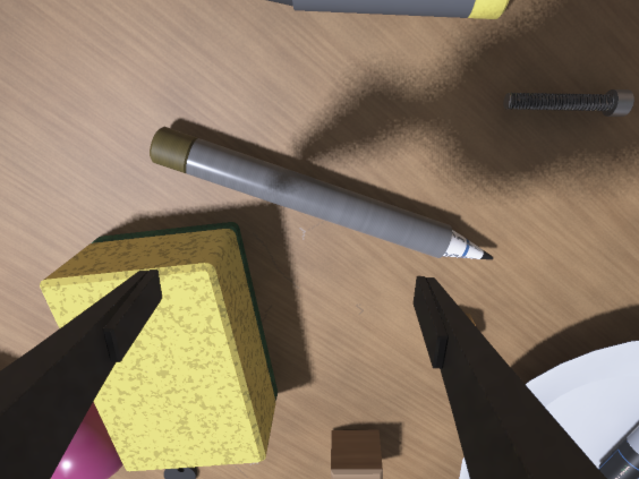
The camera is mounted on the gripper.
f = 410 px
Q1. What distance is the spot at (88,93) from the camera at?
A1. About 6.1 in from the camera.

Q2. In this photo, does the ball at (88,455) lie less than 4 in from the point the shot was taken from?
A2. no

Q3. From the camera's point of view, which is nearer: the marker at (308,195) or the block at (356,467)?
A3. The marker, I think.

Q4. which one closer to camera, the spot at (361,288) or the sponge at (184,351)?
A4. Pretty sure it's the sponge at (184,351).

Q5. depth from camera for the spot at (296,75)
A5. I'd estimate 5.9 in.

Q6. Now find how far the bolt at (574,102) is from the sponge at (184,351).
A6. About 6.6 in, straight-line.

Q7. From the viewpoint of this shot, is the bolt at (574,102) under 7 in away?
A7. yes

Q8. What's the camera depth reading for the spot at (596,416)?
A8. It's 8.1 in away.

